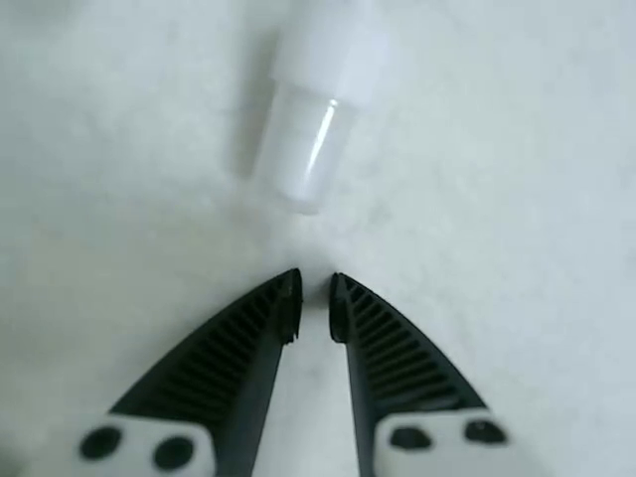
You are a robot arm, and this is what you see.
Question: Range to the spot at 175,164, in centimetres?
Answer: Approximately 12 cm.

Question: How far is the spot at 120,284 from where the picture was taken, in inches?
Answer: Roughly 5 in.

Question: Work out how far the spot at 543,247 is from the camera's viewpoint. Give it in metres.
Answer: Roughly 0.16 m.

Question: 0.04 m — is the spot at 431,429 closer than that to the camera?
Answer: nope

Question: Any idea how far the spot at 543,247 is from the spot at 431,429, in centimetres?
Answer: Roughly 10 cm in a straight line.

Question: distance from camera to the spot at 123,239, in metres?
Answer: The depth is 0.13 m.

